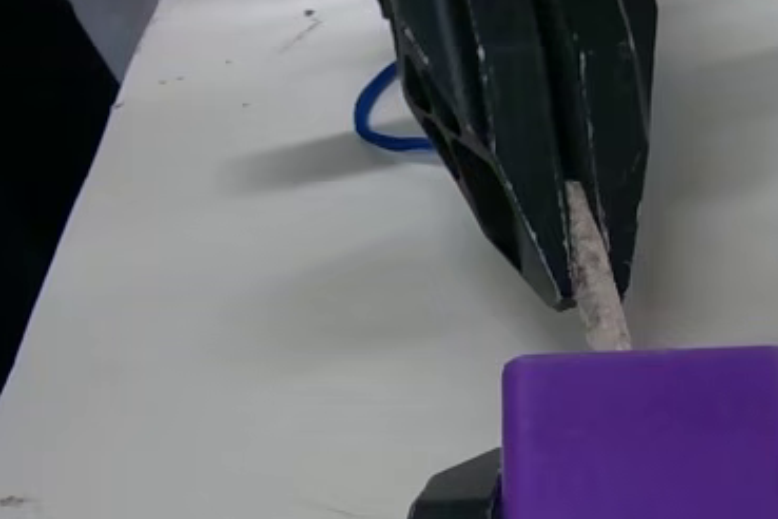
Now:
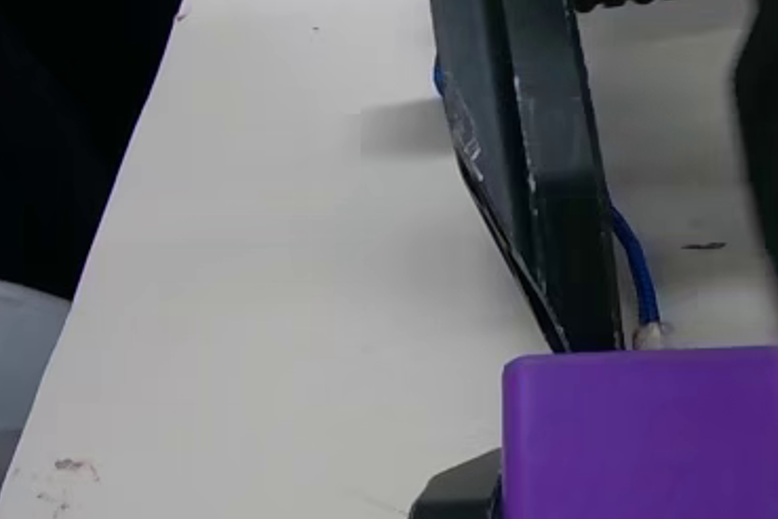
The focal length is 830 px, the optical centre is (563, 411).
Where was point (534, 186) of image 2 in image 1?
moved
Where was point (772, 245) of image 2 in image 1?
moved
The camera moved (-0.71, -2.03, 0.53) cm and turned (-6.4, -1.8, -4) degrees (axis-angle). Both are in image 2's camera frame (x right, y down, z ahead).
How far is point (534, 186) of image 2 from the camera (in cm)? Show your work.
Same point in image 1: it moved, so can't triangulate
Estimated depth ≈ 9.3 cm
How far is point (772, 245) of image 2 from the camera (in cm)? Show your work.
Same point in image 1: it moved, so can't triangulate
Estimated depth ≈ 10.9 cm
